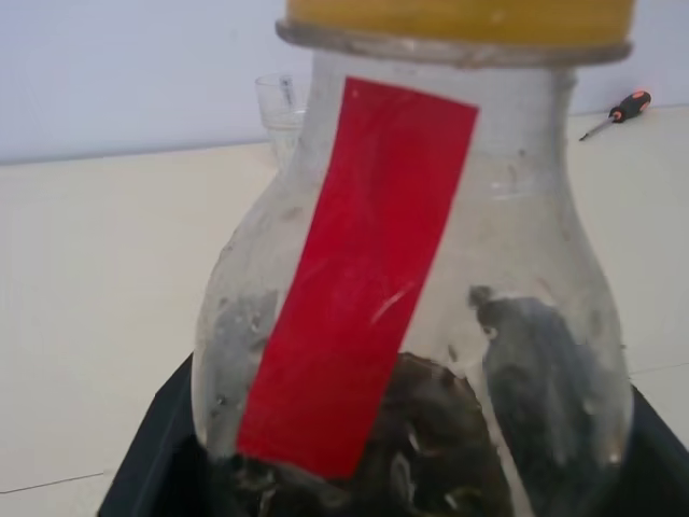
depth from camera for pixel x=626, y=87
Roughly 49.8 centimeters.

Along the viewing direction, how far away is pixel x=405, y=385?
5.9 centimeters.

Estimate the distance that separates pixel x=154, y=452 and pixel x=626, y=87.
I'd say 61.6 centimeters.

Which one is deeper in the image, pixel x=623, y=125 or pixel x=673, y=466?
The more distant is pixel x=623, y=125.

